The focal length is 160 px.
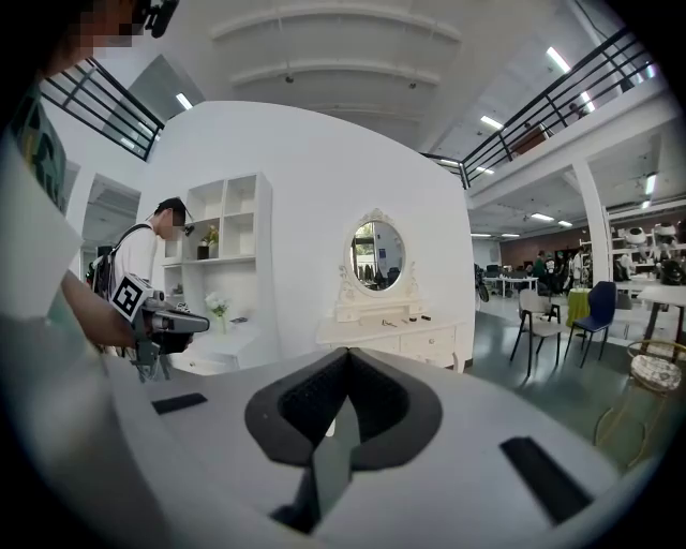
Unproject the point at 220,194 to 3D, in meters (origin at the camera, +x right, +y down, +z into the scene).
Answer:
(-1.118, -0.695, 1.158)

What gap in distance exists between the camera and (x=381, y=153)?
52.79 inches

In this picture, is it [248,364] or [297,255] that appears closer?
[248,364]

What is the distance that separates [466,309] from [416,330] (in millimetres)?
908

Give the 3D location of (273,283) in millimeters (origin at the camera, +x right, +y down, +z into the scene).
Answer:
(-595, 96, 1284)

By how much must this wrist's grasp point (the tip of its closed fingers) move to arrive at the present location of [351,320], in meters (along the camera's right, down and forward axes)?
(0.050, 0.300, 1.057)

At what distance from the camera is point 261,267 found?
42.77 inches

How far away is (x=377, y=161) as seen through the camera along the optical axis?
4.378ft

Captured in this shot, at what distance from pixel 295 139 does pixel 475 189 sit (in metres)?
3.892

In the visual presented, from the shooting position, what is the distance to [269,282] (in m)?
1.222

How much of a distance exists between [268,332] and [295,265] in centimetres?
56.9

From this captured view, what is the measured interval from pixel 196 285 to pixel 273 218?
0.932 meters

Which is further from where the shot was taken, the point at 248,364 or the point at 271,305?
the point at 271,305

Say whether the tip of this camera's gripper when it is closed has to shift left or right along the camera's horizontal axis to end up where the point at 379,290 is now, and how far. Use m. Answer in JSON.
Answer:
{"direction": "right", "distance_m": 0.297}

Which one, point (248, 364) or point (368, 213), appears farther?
point (368, 213)

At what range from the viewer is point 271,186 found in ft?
4.198

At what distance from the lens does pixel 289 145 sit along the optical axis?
127.8 centimetres

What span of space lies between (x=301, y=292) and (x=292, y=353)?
547mm

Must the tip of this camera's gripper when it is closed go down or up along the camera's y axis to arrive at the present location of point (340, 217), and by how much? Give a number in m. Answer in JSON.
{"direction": "up", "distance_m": 0.510}

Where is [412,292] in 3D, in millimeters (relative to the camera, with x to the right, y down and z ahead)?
(570, 171, 1314)

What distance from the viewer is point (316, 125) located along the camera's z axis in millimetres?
1300

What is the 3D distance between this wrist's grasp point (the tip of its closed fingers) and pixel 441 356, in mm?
1142

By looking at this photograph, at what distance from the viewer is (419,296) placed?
1322mm

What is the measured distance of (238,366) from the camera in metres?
0.671

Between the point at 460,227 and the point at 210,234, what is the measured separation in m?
2.258
